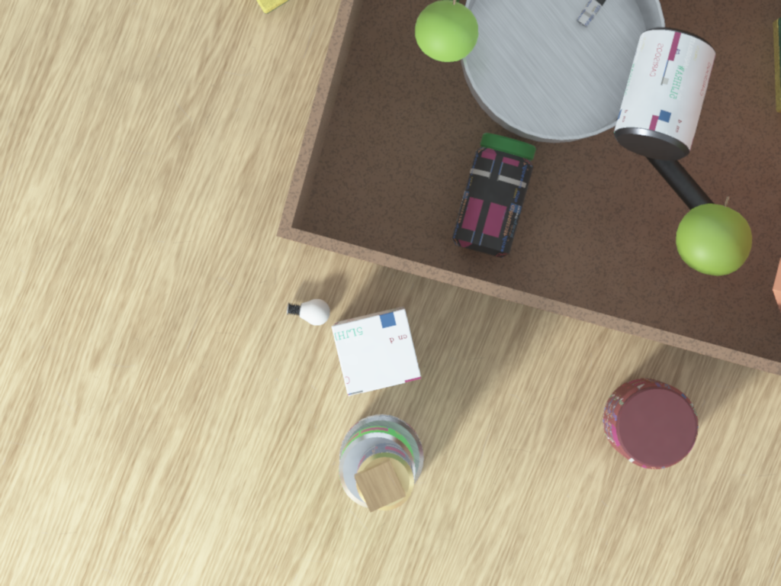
1. Tell me how far into the scene the jar at pixel (494, 195) sits, measured from the camera. Round it.
2.5 metres
2. Tell me how far into the scene the block at pixel (380, 485) sits, measured from the camera. Round it.
2.3 metres
3. Tell me how far into the scene the box at pixel (376, 351) sits, measured from the camera. Round it.
2.4 metres
4. Tell me how far into the scene the bulb at pixel (310, 311) sits, measured from the camera. Round it.
2.6 metres
5. Tell me how far into the scene the point at (617, 262) sits, measured from the camera. Round it.
2.6 metres
6. Tell me how far into the scene the point at (120, 232) sits, measured from the camera. Round it.
2.6 metres
7. If you measured straight from the jar at pixel (494, 195) to the block at pixel (380, 485) with a ruler, what would you get? Round it.
0.4 metres
8. How far is the box at pixel (376, 351) to the bulb at pixel (310, 311)? Round it.
0.2 metres
